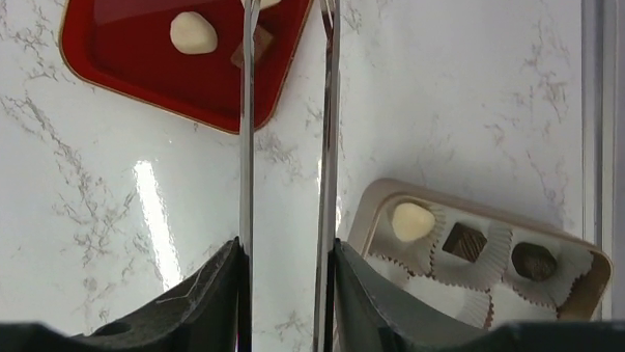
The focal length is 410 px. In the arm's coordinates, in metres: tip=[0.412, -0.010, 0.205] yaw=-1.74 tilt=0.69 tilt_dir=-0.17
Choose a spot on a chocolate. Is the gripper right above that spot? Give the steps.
Chocolate: pixel (534, 262)
Going straight down, the gripper lands at: (288, 179)
Offset right in the image ≈ 0.205 m
Offset up in the image ≈ -0.070 m
Image right, in the arm's axes = (cos(yaw), sin(yaw)) = (cos(-1.74), sin(-1.74)) = (-0.168, -0.986)
Image up, in the arm's axes = (-sin(yaw), cos(yaw)) = (0.986, -0.168)
Move = offset right × image right + offset up × image up = 0.205 × (-0.168, -0.986) + (-0.070) × (0.986, -0.168) = (-0.103, -0.190) m
New position = tip + move = (0.412, -0.010) + (-0.103, -0.190) = (0.309, -0.200) m
Length of the move = √((-0.103)² + (-0.190)²) = 0.216 m
Lined up (within 0.02 m)? 0.216 ≥ 0.02, so no
